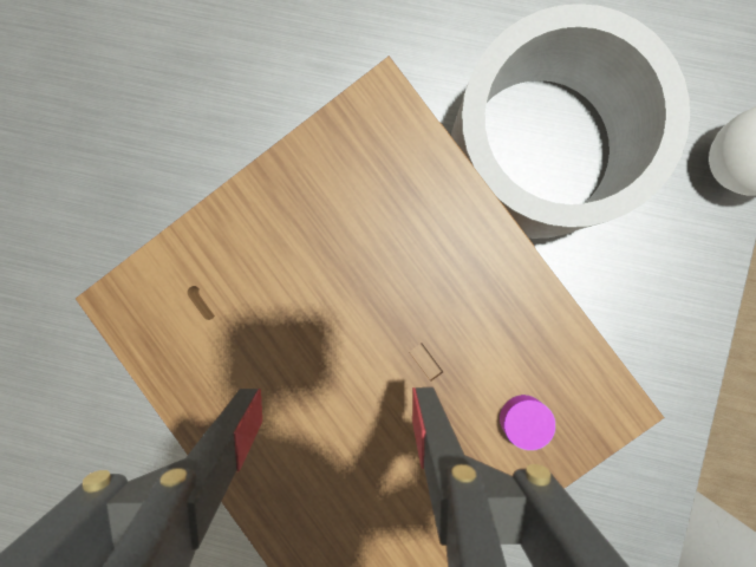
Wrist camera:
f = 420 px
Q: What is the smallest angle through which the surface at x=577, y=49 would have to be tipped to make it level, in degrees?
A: around 90 degrees
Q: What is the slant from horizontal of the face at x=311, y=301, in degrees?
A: around 0 degrees
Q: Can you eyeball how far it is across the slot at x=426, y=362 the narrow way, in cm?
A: around 0.6 cm
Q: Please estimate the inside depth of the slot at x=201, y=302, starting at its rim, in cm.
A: around 1.0 cm
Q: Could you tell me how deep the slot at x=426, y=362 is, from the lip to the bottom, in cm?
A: around 0.3 cm
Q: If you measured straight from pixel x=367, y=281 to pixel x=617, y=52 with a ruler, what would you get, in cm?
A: around 15.2 cm
